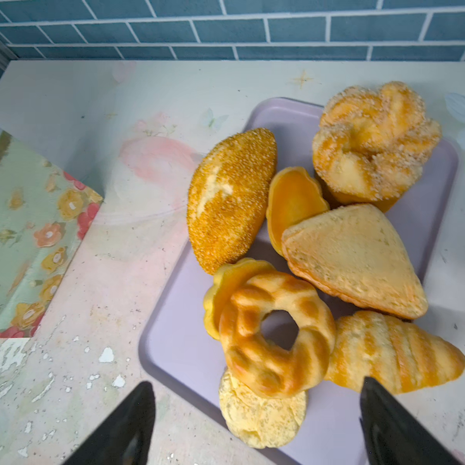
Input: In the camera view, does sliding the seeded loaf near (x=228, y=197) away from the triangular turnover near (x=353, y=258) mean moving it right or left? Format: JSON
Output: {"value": "left"}
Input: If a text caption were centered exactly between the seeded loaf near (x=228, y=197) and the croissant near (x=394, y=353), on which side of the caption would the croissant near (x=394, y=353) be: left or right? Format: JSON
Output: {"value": "right"}
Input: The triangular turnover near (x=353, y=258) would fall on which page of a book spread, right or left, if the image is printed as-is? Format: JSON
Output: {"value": "right"}
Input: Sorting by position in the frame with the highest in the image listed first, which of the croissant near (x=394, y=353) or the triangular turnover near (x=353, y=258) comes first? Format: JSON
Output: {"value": "the triangular turnover"}
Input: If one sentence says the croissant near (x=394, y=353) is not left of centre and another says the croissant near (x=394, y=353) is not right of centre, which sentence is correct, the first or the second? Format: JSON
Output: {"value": "the first"}
